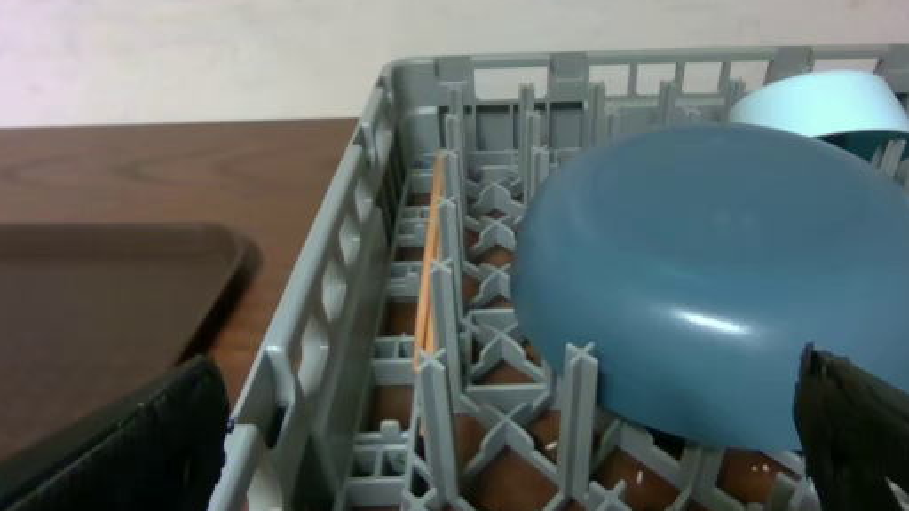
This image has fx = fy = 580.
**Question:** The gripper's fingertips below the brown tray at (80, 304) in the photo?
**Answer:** yes

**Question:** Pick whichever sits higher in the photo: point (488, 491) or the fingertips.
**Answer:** the fingertips

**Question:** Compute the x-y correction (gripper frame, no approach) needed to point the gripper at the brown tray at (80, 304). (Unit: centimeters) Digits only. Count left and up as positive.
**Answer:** +26.7, -14.3

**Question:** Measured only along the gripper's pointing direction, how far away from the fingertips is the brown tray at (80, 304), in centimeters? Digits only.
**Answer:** 22.7

